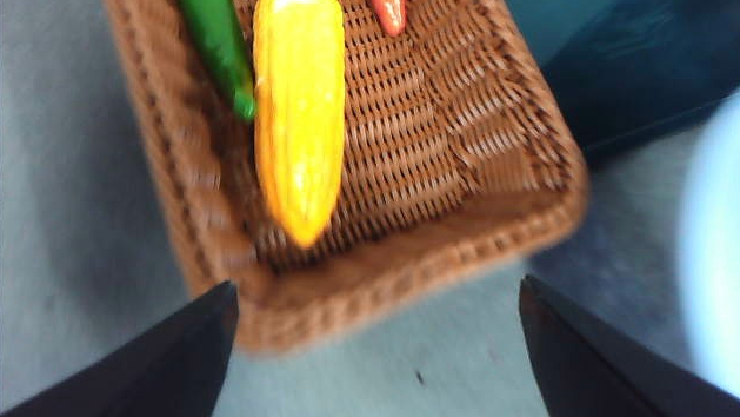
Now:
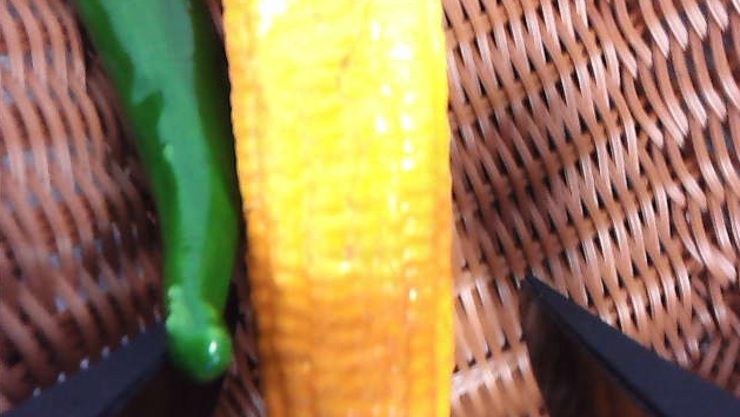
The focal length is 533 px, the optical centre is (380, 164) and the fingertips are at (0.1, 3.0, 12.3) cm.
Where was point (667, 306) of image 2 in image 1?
[447, 182]
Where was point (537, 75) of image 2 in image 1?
[386, 72]
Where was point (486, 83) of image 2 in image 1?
[363, 72]
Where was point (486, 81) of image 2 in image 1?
[363, 71]
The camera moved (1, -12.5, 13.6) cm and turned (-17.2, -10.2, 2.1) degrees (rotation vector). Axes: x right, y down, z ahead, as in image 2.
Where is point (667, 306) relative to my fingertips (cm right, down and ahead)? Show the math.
Same point in image 1: (447, 182)
Lens distortion: small
Corrected for the turn = (447, 182) rotated by (17.2, 10.2, -2.1) degrees = (549, 11)
Parallax in y = 11 - 306 = -295 px
Pixels from centre = 11 - 164 = -153 px
Depth = (focal length * move down - pixels from centre * move ahead) / parallax = (533 * (-12.5) - (-153) * 13.6) / (-295) = (-6662.5 - (-2080.8)) / (-295) = -4581.7 / (-295) = 15.5 cm
Right of the camera = (x - centre x) * depth / focal length = (667 - 380) * 15.5 / 533 = 8.3 cm
Down from the camera = (y - centre y) * depth / focal length = (306 - 164) * 15.5 / 533 = 4.1 cm
Offset = (right, down, depth) - fingertips = (8.3, 4.1, 15.5) - (0.1, 3.0, 12.3) = (8.2, 1.1, 3.2) cm
Between the fingers? no
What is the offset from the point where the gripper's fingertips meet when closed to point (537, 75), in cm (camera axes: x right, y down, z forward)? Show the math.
Same point in image 1: (386, 72)
Lens distortion: small
Corrected for the turn = (386, 72) rotated by (17.2, 10.2, -2.1) degrees = (482, -114)
Parallax in y = -114 - 75 = -189 px
Pixels from centre = -114 - 164 = -278 px
Depth = (focal length * move down - pixels from centre * move ahead) / parallax = (533 * (-12.5) - (-278) * 13.6) / (-189) = (-6662.5 - (-3780.8)) / (-189) = -2881.7 / (-189) = 15.2 cm
Right of the camera = (x - centre x) * depth / focal length = (537 - 380) * 15.2 / 533 = 4.5 cm
Down from the camera = (y - centre y) * depth / focal length = (75 - 164) * 15.2 / 533 = -2.5 cm
Offset = (right, down, depth) - fingertips = (4.5, -2.5, 15.2) - (0.1, 3.0, 12.3) = (4.4, -5.5, 2.9) cm
Between the fingers? no
